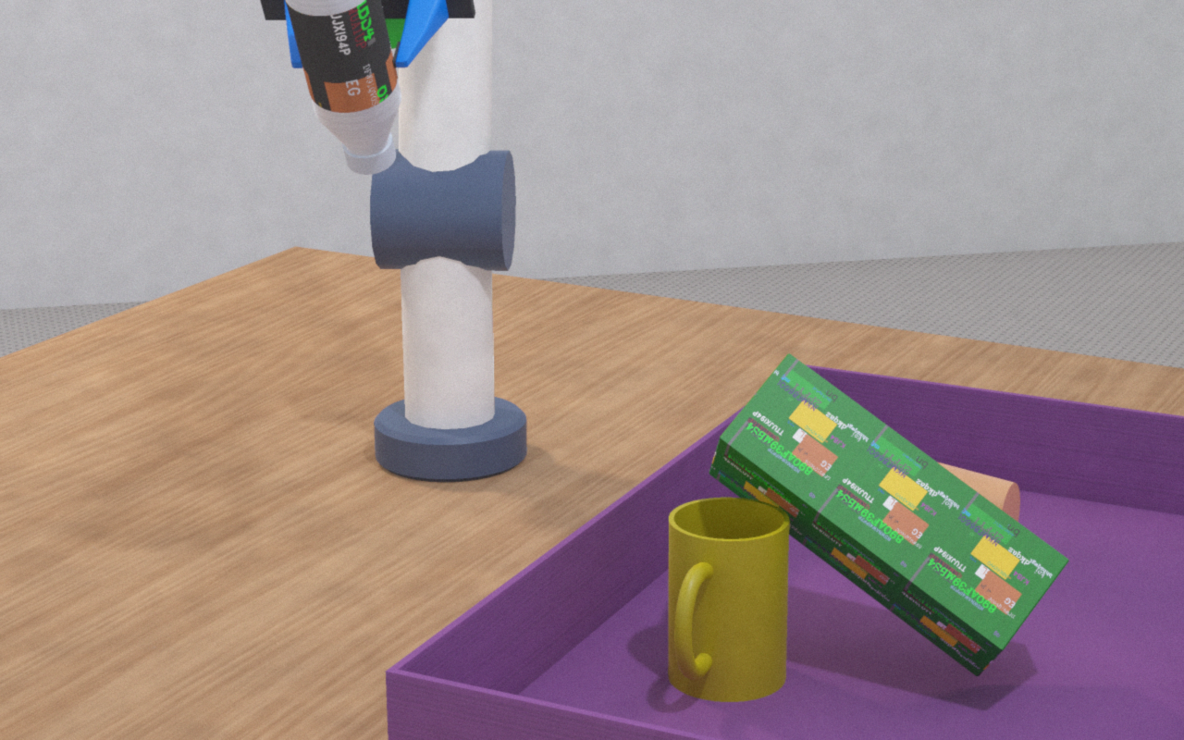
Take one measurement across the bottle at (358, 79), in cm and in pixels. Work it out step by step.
Real span ≈ 5.1 cm
Endpoints: (309, 92), (396, 70)
Span in the image = √((396 - 309)² + (92 - 70)²) = 90 px
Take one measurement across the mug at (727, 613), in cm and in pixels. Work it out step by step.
Real span ≈ 12.2 cm
Endpoints: (727, 701), (729, 498)
Span in the image = √((729 - 727)² + (701 - 498)²) = 203 px
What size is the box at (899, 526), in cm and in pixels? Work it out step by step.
Real span ≈ 20.1 cm
Endpoints: (742, 408), (1025, 620)
Span in the image = √((1025 - 742)² + (620 - 408)²) = 354 px
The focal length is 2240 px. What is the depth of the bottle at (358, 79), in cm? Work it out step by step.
Distance = focal length × real span / span in the image = 2240 × 5.1 / 90 = 126.9 cm
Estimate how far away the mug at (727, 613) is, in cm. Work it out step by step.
Distance = focal length × real span / span in the image = 2240 × 12.2 / 203 = 134.6 cm
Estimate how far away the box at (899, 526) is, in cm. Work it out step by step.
Distance = focal length × real span / span in the image = 2240 × 20.1 / 354 = 127.2 cm
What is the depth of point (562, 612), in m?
1.36
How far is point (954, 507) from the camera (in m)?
1.29
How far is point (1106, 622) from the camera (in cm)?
140.9
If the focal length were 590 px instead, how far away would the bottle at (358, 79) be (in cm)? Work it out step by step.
Distance = focal length × real span / span in the image = 590 × 5.1 / 90 = 33.4 cm
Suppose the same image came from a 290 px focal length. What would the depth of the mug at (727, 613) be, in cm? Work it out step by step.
Distance = focal length × real span / span in the image = 290 × 12.2 / 203 = 17.4 cm
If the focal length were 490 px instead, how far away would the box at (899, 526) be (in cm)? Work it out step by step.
Distance = focal length × real span / span in the image = 490 × 20.1 / 354 = 27.8 cm
